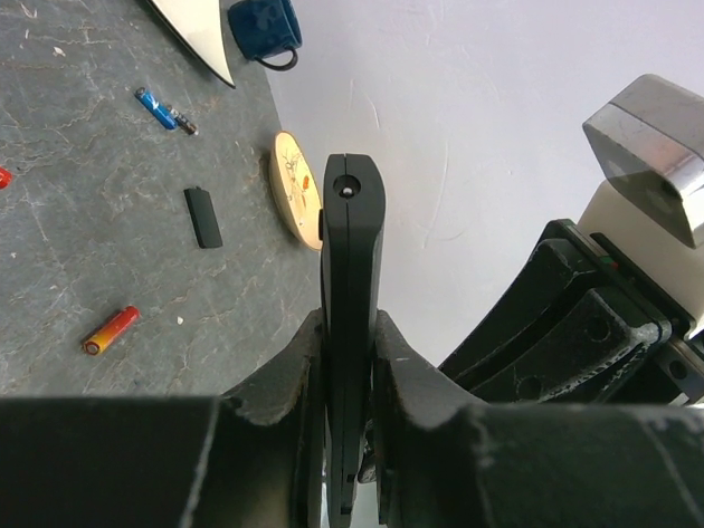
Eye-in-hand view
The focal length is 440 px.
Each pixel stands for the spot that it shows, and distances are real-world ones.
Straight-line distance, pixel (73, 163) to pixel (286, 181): 418mm.
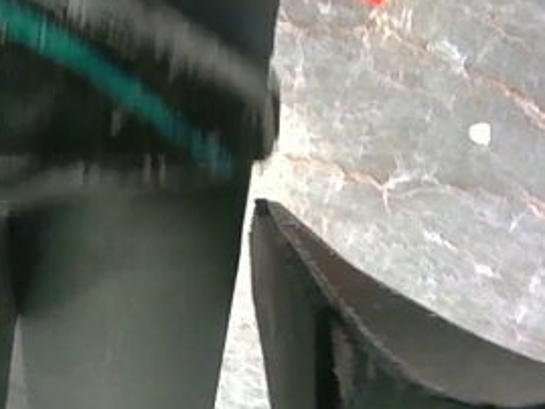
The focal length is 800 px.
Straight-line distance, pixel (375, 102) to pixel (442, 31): 31mm.
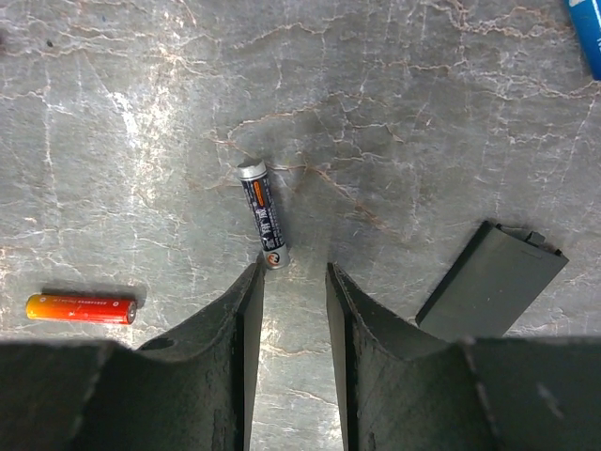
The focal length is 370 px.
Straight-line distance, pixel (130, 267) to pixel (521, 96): 160mm.
